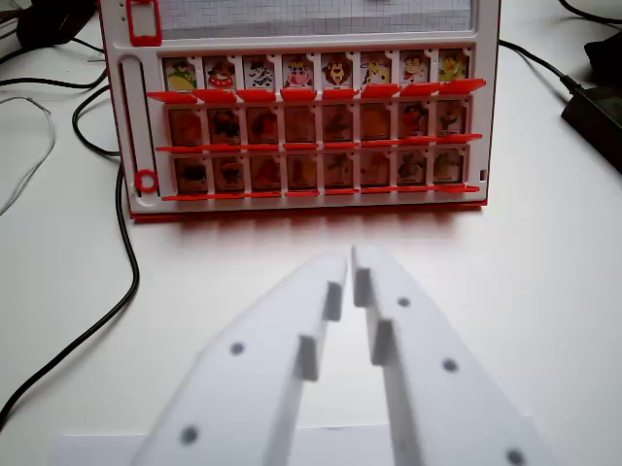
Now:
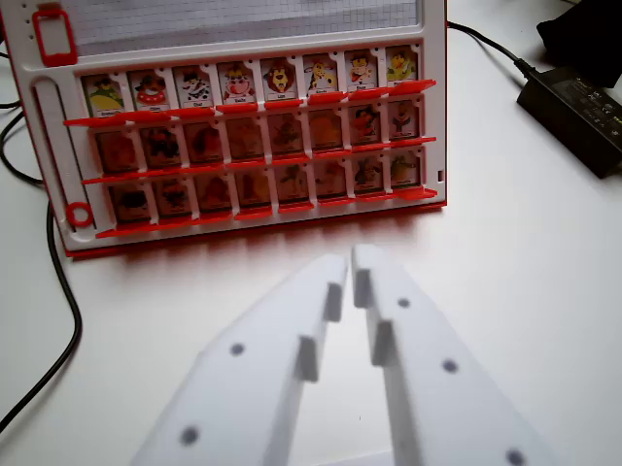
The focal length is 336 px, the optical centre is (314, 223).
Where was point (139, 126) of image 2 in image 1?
[207, 106]
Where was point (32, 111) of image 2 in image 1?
[117, 84]
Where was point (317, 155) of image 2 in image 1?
[364, 145]
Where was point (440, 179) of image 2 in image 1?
[482, 178]
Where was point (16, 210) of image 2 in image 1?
[85, 176]
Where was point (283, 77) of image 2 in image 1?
[340, 71]
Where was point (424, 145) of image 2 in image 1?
[469, 143]
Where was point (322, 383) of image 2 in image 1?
[354, 355]
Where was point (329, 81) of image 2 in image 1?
[383, 77]
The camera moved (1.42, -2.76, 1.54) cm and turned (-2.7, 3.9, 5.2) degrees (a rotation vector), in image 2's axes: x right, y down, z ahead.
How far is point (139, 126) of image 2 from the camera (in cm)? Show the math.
In image 1: (207, 106)
Lens distortion: small
Without the rotation = (207, 106) rotated by (2.7, -3.9, -5.2) degrees = (168, 96)
Shift in y = 96 - 126 = -30 px
Pixels from centre = 96 - 223 = -127 px
Depth = (focal length × move down - pixels from centre × move ahead) / shift = (336 × (-2.76) - (-127) × 1.54) / (-30) = (-927.36 - (-195.58)) / (-30) = -731.78 / (-30) = 24.4 cm
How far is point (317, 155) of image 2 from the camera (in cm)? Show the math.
In image 1: (364, 145)
Lens distortion: small
Without the rotation = (364, 145) rotated by (2.7, -3.9, -5.2) degrees = (333, 126)
Shift in y = 126 - 155 = -29 px
Pixels from centre = 126 - 223 = -97 px
Depth = (focal length × move down - pixels from centre × move ahead) / shift = (336 × (-2.76) - (-97) × 1.54) / (-29) = (-927.36 - (-149.38)) / (-29) = -777.98 / (-29) = 26.8 cm
